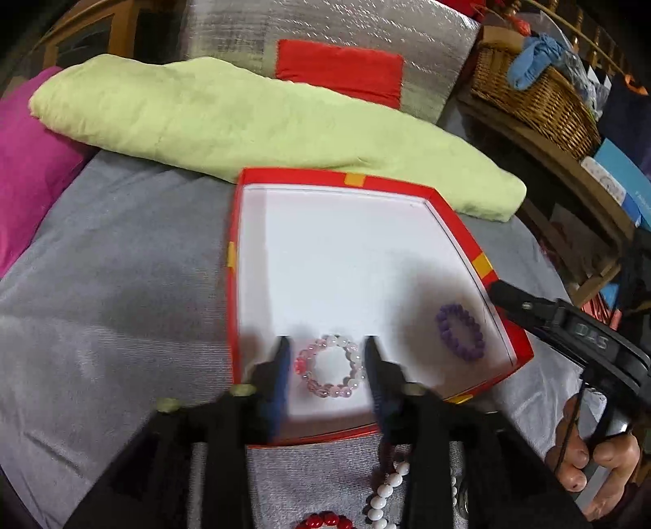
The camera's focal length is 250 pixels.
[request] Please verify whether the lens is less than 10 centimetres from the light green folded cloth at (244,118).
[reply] no
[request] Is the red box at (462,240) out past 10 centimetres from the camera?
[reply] yes
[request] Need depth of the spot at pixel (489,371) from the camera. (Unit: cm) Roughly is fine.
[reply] 19 centimetres
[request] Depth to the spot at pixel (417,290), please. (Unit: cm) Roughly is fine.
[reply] 23 centimetres
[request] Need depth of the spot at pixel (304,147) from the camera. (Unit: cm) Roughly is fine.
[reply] 28 centimetres
